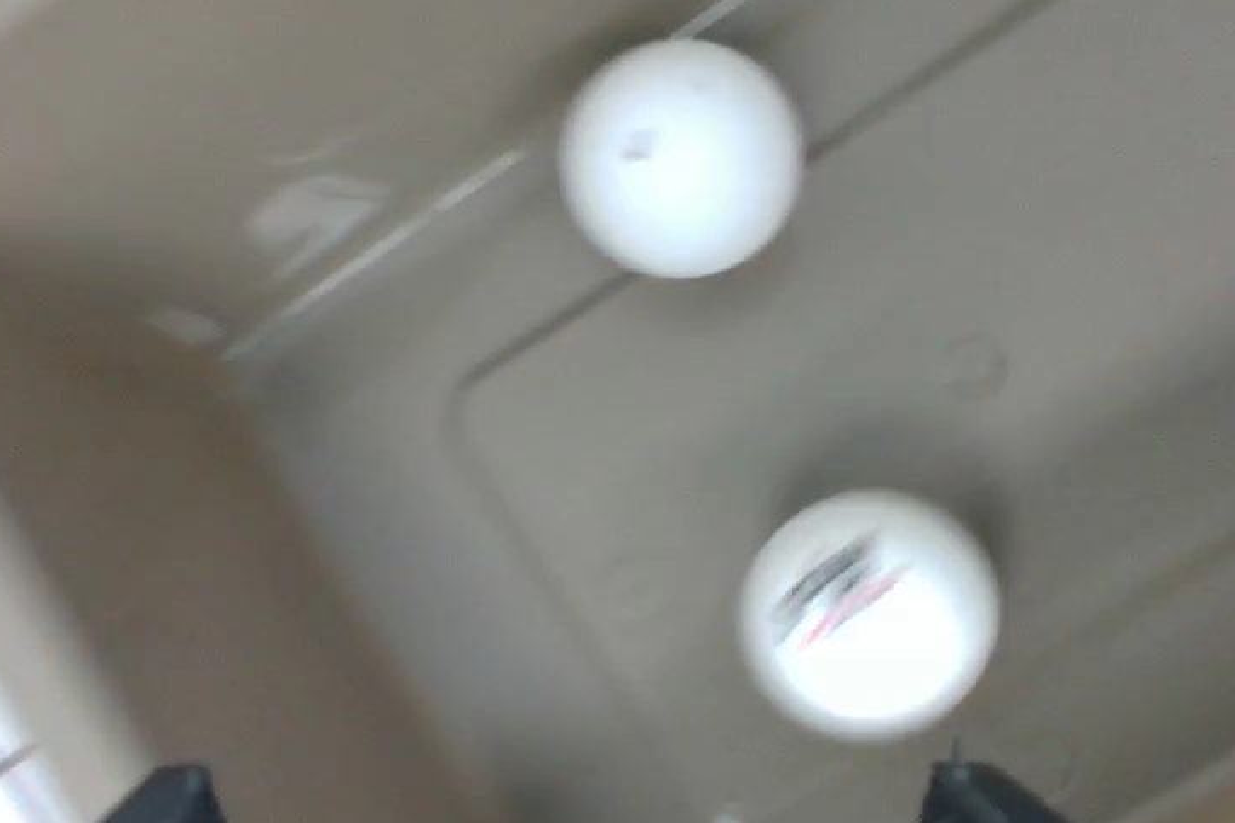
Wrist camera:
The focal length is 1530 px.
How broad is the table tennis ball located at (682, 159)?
3.9 cm
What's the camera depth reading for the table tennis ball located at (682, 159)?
24.5 cm
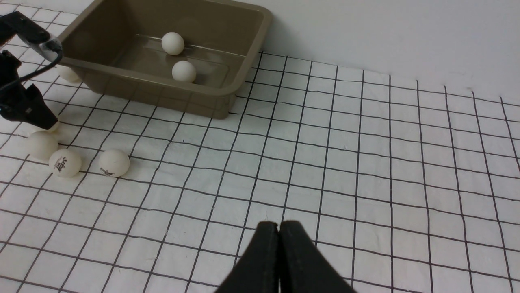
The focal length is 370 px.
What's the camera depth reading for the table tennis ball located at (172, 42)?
67.0 cm
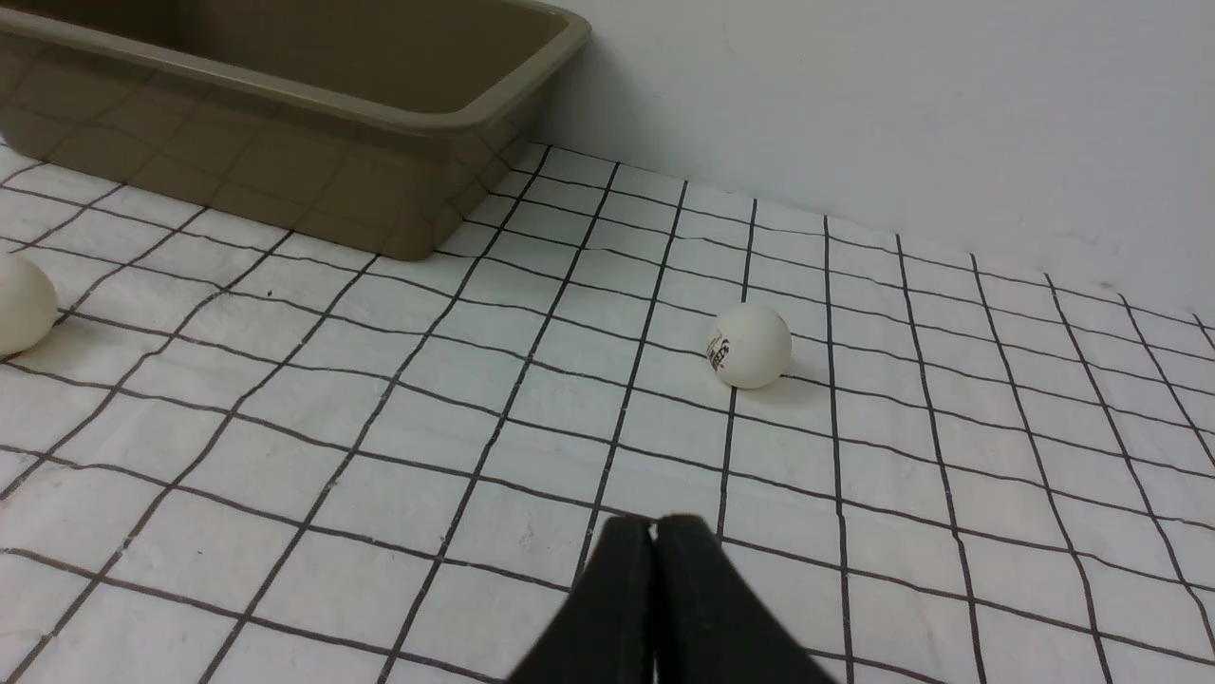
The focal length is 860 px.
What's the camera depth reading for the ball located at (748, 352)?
39.8 cm
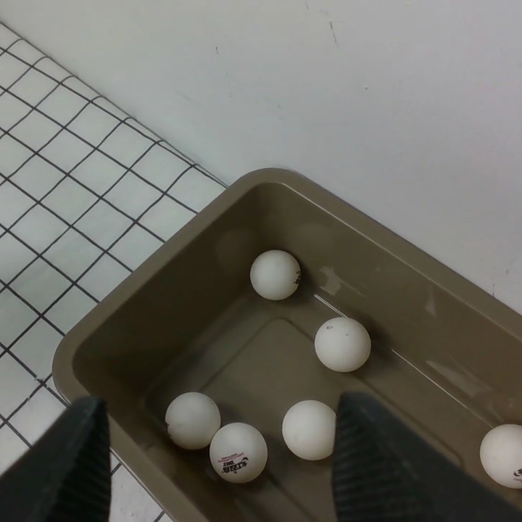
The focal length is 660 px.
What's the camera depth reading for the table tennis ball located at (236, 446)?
44.2 cm
